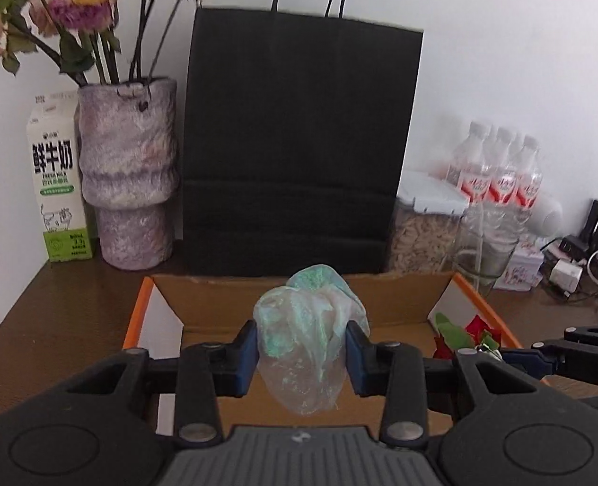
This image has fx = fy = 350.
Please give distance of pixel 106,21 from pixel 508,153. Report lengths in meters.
About 0.577 m.

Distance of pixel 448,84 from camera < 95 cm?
Yep

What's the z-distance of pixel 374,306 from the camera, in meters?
It's roughly 0.375 m from the lens.

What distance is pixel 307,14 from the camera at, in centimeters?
Approximately 32.4 cm.

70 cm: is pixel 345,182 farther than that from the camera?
Nope

